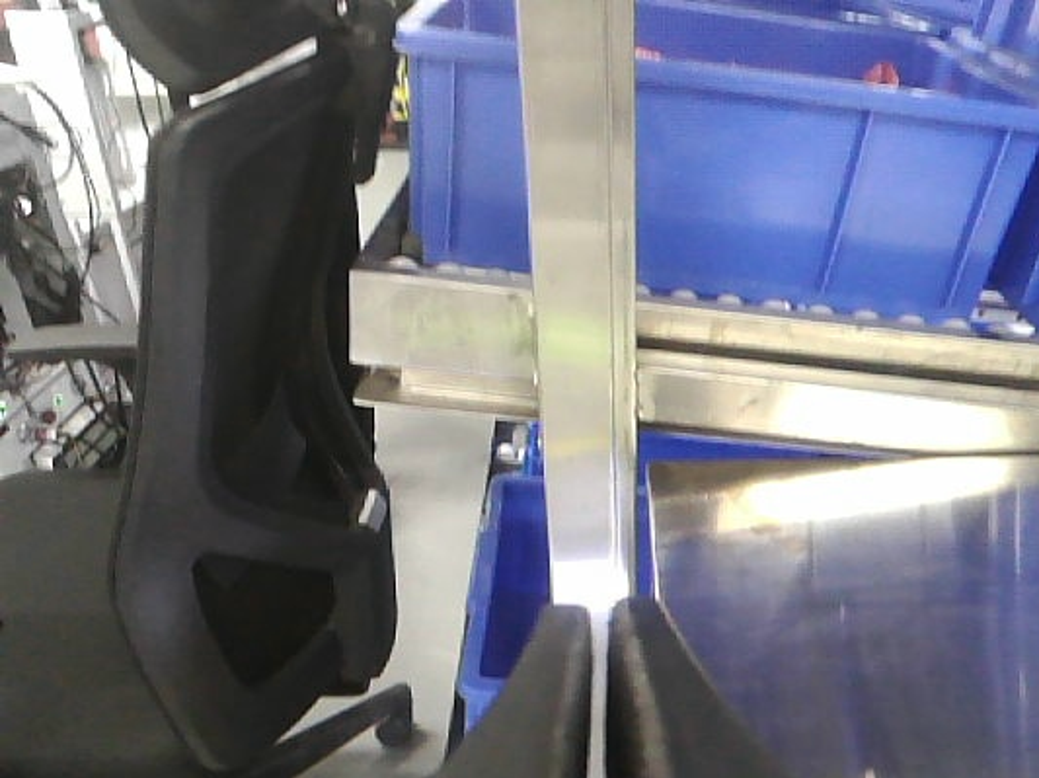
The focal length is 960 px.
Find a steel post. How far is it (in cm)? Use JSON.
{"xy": [581, 293], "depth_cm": 58.8}
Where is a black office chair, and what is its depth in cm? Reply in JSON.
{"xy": [232, 447], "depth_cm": 82.0}
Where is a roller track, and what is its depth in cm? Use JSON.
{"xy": [819, 342], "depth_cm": 66.7}
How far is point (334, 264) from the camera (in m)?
0.926
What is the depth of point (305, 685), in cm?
93.2
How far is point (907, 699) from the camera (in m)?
0.461
